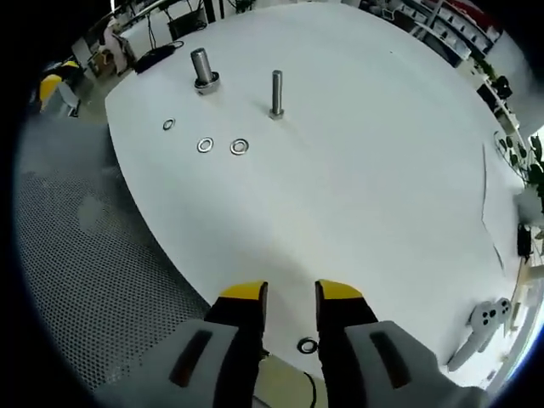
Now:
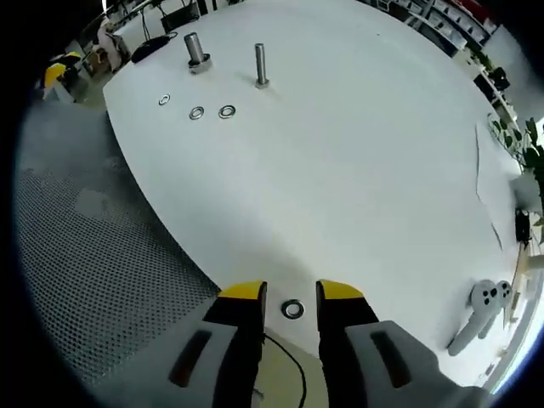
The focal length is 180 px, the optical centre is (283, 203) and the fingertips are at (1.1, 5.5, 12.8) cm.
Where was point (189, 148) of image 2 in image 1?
[198, 186]
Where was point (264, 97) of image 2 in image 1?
[279, 130]
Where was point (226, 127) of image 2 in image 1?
[238, 165]
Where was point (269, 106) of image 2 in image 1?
[285, 142]
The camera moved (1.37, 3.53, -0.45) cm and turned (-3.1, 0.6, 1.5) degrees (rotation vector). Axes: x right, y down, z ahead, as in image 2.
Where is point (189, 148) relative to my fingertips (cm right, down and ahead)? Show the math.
In image 1: (198, 186)
Lens distortion: too large to triangulate
Depth ≈ 16.6 cm
Right of the camera ≈ -10.0 cm
Down from the camera ≈ -5.8 cm
From the fingertips = (right, down, depth) − fingertips = (-10.0, -5.8, 16.6) − (1.1, 5.5, 12.8) = (-11.1, -11.3, 3.8) cm
Is that point where the fingertips would close? no
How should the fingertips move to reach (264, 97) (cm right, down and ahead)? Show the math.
In image 1: (279, 130)
Lens distortion: too large to triangulate
Depth ≈ 18.2 cm
Right of the camera ≈ -2.1 cm
Down from the camera ≈ -12.3 cm
From the fingertips = (right, down, depth) − fingertips = (-2.1, -12.3, 18.2) − (1.1, 5.5, 12.8) = (-3.2, -17.8, 5.4) cm
Is that point where the fingertips would close? no
